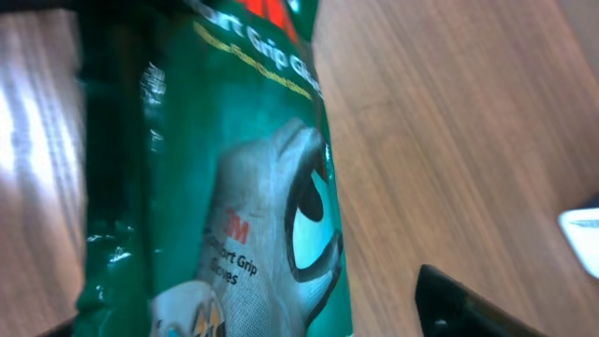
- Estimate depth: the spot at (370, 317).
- Roughly 29.5 cm
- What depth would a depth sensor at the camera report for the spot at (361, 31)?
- Roughly 34.0 cm
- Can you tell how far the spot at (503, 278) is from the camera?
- Roughly 32.5 cm
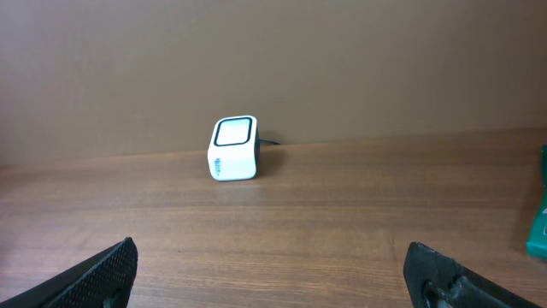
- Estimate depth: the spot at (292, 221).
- Roughly 39.7 cm
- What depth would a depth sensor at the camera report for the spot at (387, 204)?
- Roughly 39.7 cm
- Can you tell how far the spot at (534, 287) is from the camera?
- Roughly 26.0 cm
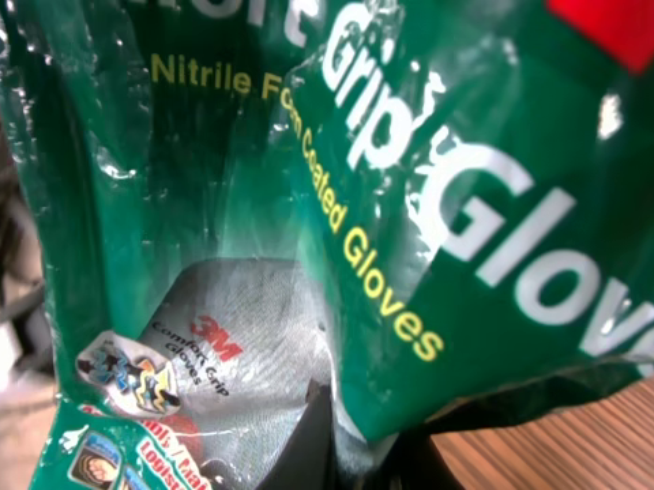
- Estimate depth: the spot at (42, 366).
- Roughly 36.9 cm
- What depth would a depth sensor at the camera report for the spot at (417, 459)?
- Roughly 6.2 cm
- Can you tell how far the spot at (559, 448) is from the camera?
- Roughly 31.4 cm
